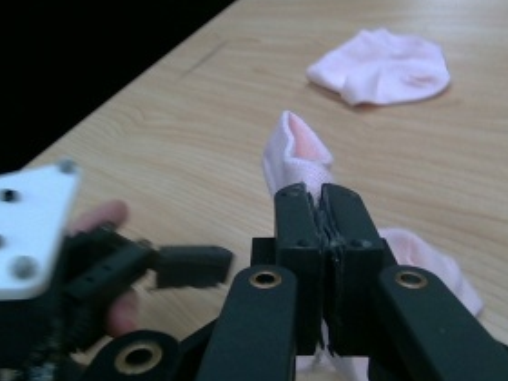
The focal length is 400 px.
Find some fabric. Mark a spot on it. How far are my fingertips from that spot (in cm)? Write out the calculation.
Where the fingertips would meet: pixel (313, 218), depth ≈ 11.2 cm
Fabric: pixel (383, 69), depth ≈ 33.0 cm
Ahead = object depth - fingertip depth = 33.0 - 11.2 = 21.8 cm
Right of the fingertips ≈ 7.6 cm
Down from the fingertips ≈ -11.2 cm
Straight-line distance = sqrt(ahead^2 + right^2 + down^2) = sqrt(21.8^2 + 7.6^2 + (-11.2)^2) = 25.7 cm
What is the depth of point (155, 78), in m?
0.48
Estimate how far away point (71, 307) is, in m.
0.15
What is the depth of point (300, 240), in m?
0.08
